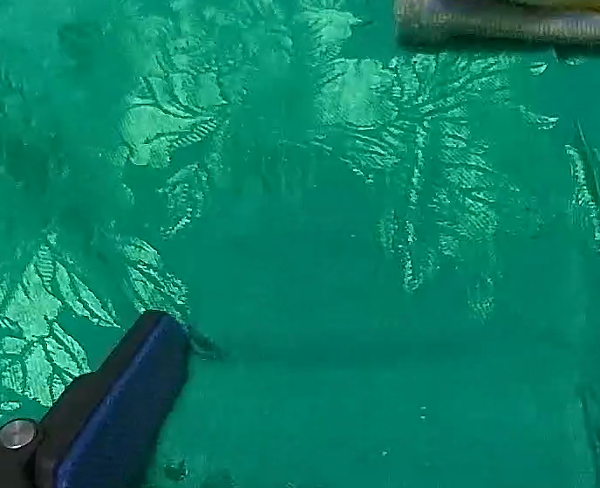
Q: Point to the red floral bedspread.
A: I can't tell, because I don't see any red floral bedspread.
Q: i need the depth for the green bedspread seen at column 255, row 147
Give it in metres. Tell me briefly.
A: Maybe 0.127 metres.
